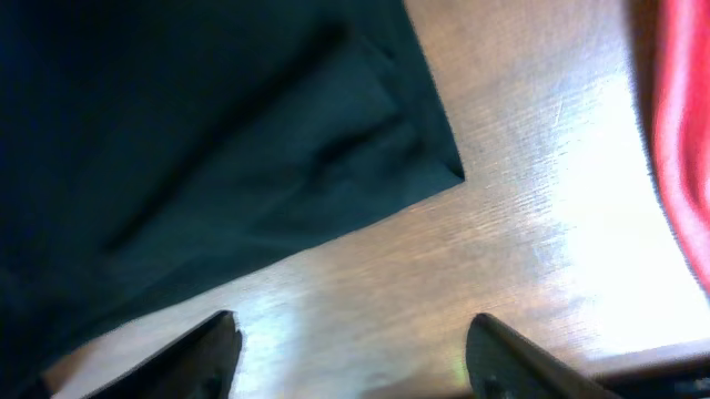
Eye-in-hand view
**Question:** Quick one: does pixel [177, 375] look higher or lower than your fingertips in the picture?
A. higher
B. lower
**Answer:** B.

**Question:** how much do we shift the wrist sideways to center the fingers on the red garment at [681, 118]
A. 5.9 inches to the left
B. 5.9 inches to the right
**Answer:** B.

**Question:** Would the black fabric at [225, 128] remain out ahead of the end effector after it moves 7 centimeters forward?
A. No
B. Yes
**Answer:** B.

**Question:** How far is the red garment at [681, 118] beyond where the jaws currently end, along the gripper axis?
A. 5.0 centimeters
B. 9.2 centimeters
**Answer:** B.

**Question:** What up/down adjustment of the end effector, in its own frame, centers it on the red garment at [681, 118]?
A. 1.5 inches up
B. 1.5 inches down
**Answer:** A.

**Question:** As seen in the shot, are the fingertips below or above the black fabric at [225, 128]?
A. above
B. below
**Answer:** B.

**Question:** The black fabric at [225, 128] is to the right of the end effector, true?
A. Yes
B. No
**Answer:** B.

